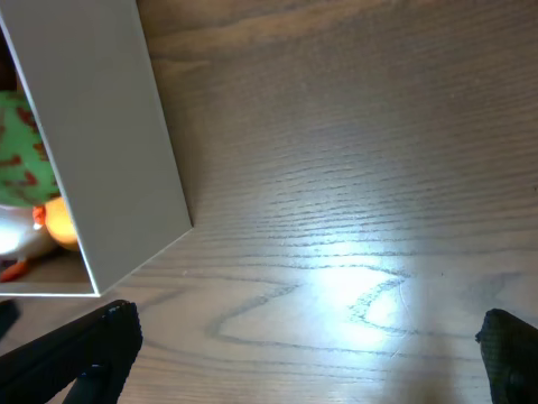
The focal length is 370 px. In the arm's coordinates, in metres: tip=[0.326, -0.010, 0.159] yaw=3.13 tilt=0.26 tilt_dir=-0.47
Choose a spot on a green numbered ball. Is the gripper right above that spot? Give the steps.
Green numbered ball: at (2, 172)
Going straight down, the gripper lands at: (366, 177)
Offset right in the image ~ -0.201 m
Offset up in the image ~ 0.012 m
Image right, in the arm's axes = (cos(yaw), sin(yaw)) = (cos(3.13), sin(3.13)) = (-1.000, 0.012)
Image up, in the arm's axes = (-sin(yaw), cos(yaw)) = (-0.012, -1.000)
Move = offset right * image right + offset up * image up = -0.201 * (-1.000, 0.012) + 0.012 * (-0.012, -1.000) = (0.201, -0.014) m
New position = tip + move = (0.326, -0.010) + (0.201, -0.014) = (0.527, -0.024) m
Distance to move = sqrt(0.201**2 + (-0.014)**2) = 0.201 m
Lined up (within 0.02 m)? 0.201 >= 0.02, so no
